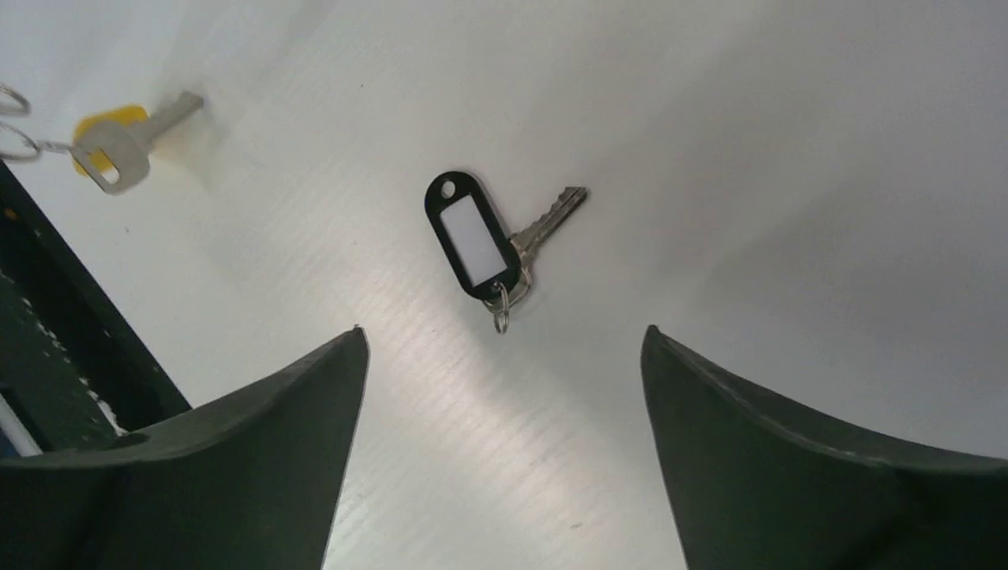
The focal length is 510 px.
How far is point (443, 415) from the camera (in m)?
0.19
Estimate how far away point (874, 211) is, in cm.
15.2
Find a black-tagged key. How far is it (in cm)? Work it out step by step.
Pixel: (484, 260)
Edge pixels: (438, 177), (499, 286)
Size in the image = sqrt((499 - 438)**2 + (286 - 177)**2) = 125 px
Physical size ~ 4.5 cm
Distance = focal length * physical size / size in the image = 510 * 4.5 / 125 = 18.4 cm
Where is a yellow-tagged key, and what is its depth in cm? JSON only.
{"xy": [131, 113], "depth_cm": 20.7}
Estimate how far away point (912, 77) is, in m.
0.15
